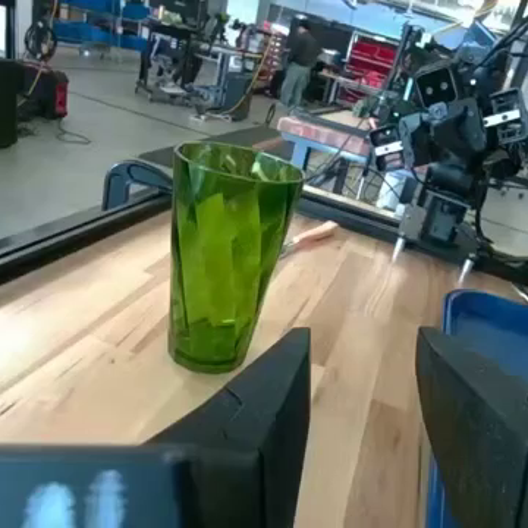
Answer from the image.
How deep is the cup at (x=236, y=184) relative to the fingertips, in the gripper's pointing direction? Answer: about 197 mm
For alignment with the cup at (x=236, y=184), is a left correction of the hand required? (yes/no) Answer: yes
